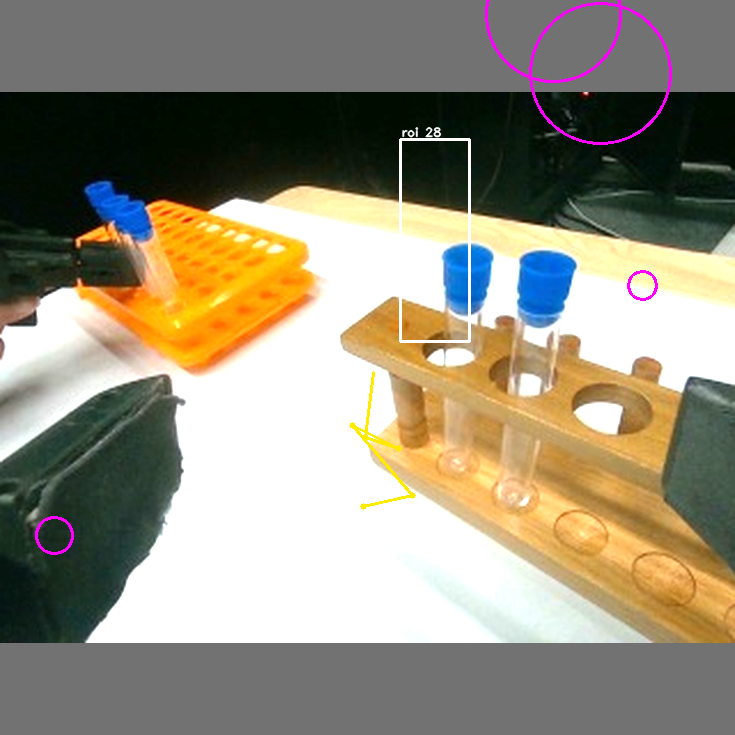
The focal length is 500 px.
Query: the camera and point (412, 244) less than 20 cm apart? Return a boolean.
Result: false
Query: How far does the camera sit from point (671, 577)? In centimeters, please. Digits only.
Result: 17.8
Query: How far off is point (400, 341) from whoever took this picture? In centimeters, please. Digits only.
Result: 19.7
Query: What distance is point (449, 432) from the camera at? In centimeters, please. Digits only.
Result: 21.5
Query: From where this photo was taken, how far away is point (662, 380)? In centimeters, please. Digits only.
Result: 27.0
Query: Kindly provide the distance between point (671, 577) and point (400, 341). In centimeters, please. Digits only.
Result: 13.0
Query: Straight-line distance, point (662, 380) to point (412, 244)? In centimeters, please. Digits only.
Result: 24.1
